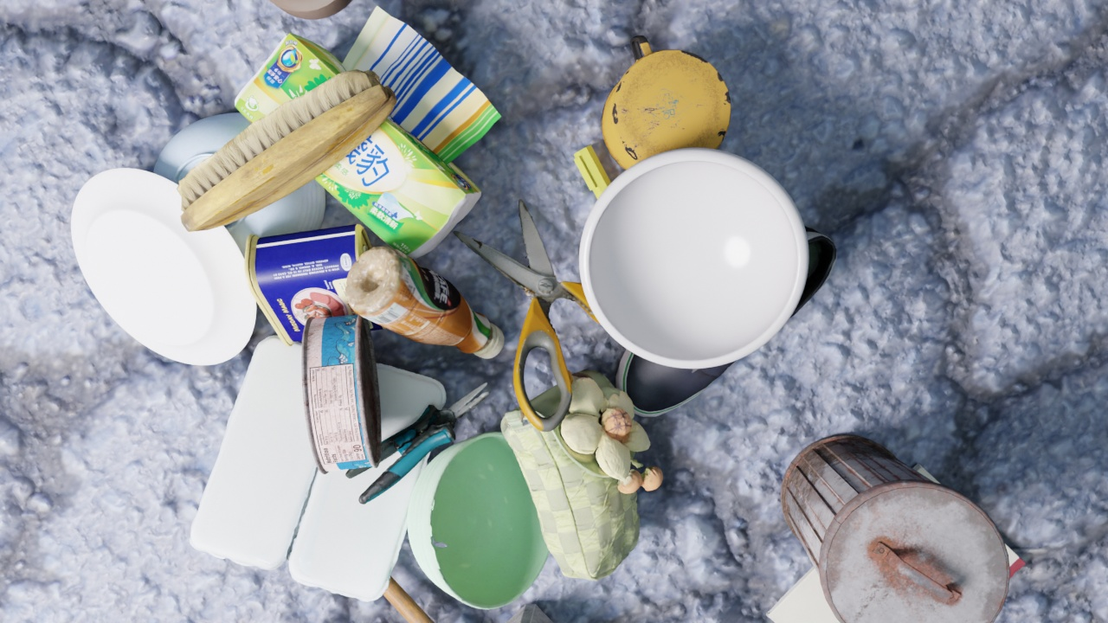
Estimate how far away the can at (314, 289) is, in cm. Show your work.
Edge pixels: (246, 247), (371, 247)
Actual span parallel to the image plane ≈ 10.9 cm
Apparent span = 371 − 246 = 125 px
Focal length ≈ 790 px
Depth = focal length × actual span ÷ apparent span = 790 × 10.9 ÷ 125 = 68.9 cm
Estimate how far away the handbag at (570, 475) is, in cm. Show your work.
Edge pixels: (573, 376), (637, 540)
Actual span parallel to the image plane ≈ 15.5 cm
Apparent span = √((637 − 573)² + (540 − 376)²) = 176 px
Depth = focal length × actual span ÷ apparent span = 790 × 15.5 ÷ 176 = 69.6 cm
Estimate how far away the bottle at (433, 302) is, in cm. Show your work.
Edge pixels: (350, 268), (503, 345)
Actual span parallel to the image plane ≈ 14.6 cm
Apparent span = √((503 − 350)² + (345 − 268)²) = 171 px
Depth = focal length × actual span ÷ apparent span = 790 × 14.6 ÷ 171 = 67.5 cm
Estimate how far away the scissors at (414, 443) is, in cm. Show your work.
Edge pixels: (359, 502), (486, 383)
Actual span parallel to the image plane ≈ 15.4 cm
Apparent span = √((486 − 359)² + (502 − 383)²) = 174 px
Depth = focal length × actual span ÷ apparent span = 790 × 15.4 ÷ 174 = 69.9 cm
